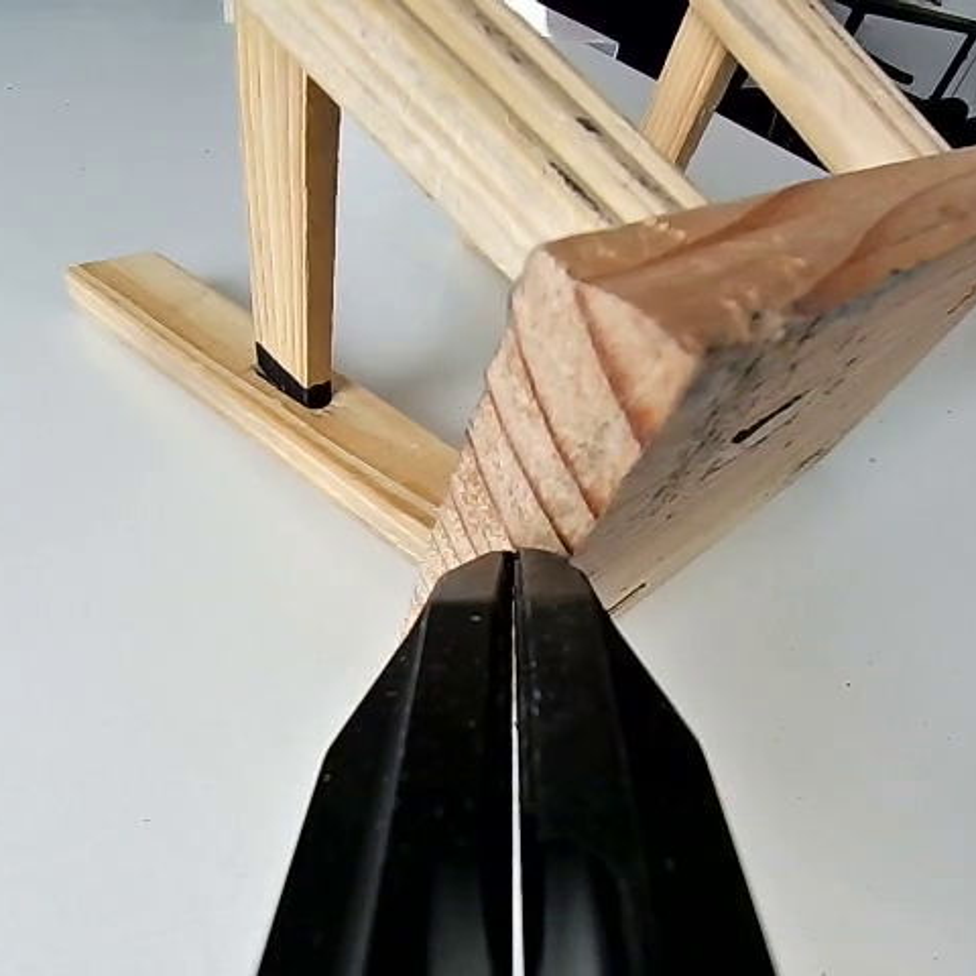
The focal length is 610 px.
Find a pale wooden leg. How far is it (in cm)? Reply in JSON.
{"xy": [287, 112], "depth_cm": 14.3}
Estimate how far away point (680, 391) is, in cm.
7.4
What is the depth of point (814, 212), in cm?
10.1
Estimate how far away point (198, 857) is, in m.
0.137
